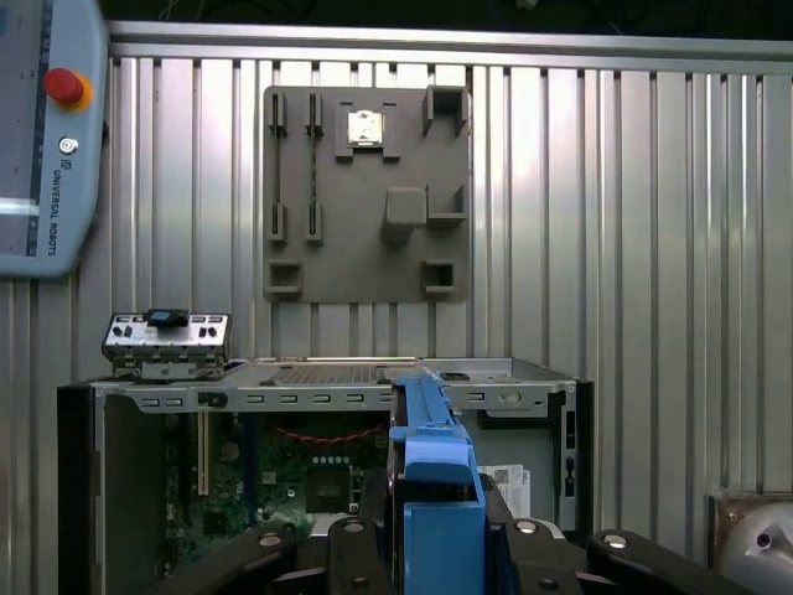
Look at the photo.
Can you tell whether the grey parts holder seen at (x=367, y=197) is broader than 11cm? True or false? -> True.
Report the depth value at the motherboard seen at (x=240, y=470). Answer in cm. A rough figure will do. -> 48cm.
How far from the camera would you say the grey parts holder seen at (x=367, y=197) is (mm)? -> 493mm.
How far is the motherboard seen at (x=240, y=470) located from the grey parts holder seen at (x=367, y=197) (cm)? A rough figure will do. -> 30cm.
